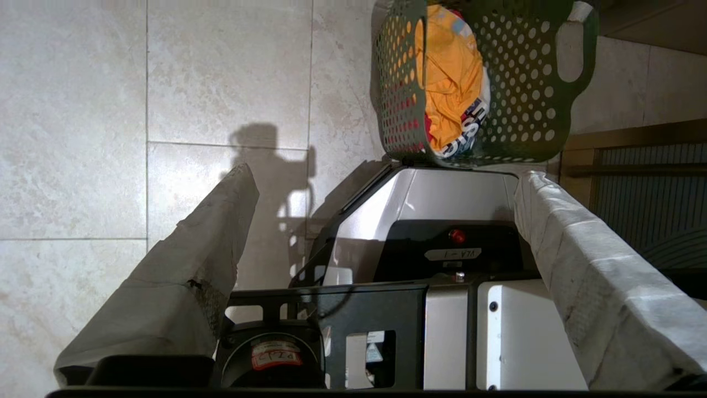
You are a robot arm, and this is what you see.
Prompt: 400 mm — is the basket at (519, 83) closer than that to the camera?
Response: No

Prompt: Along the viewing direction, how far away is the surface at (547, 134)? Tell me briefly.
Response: The surface at (547, 134) sits about 651 mm away.

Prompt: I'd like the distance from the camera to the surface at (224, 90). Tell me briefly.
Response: The surface at (224, 90) sits about 744 mm away.

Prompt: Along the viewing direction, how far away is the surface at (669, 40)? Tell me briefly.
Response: Somewhere near 933 mm.

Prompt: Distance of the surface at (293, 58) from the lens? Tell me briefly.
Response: Looks like 771 mm.

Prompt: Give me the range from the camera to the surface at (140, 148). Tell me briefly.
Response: It's about 717 mm away.

